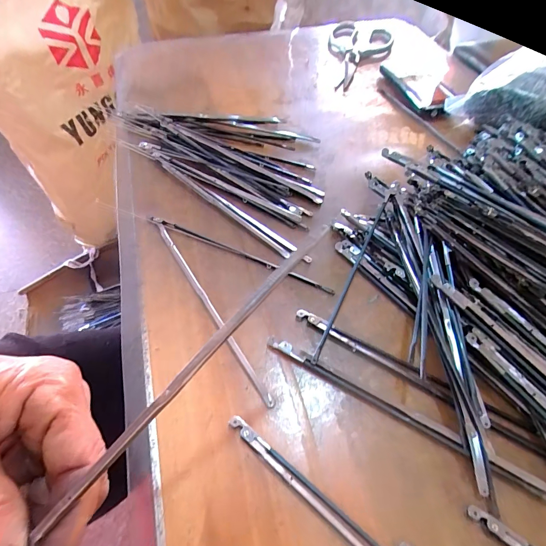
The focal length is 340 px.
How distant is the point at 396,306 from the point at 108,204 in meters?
0.79

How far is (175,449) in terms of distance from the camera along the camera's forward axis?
19.7cm

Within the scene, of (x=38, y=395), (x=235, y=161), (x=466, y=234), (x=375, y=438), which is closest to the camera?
(x=38, y=395)

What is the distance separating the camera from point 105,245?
0.94 metres

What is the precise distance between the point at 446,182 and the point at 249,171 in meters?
0.17

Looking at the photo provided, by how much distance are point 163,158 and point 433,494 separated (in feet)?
1.12

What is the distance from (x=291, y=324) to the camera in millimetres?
244

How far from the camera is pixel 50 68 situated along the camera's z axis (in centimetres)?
67.1

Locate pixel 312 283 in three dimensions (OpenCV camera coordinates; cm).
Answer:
(3.0, 0.8, 26.2)

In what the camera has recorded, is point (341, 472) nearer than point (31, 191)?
Yes

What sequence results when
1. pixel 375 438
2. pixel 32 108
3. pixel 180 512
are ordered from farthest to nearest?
pixel 32 108 > pixel 375 438 > pixel 180 512

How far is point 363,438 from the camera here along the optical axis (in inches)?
7.88

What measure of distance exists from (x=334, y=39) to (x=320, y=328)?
0.51 metres

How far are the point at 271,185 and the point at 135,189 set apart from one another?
128mm

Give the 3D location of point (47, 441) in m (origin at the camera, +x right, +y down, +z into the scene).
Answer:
(-0.096, 0.072, 0.146)

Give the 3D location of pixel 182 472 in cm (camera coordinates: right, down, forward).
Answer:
(-4.9, 10.9, 18.8)

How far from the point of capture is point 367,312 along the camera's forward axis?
24.9 centimetres

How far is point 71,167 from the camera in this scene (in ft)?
2.49

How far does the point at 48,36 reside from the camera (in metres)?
0.64

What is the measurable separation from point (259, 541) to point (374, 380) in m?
0.11

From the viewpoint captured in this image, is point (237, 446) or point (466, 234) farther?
point (466, 234)

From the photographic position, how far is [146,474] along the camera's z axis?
18.6cm

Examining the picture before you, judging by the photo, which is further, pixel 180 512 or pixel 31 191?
pixel 31 191
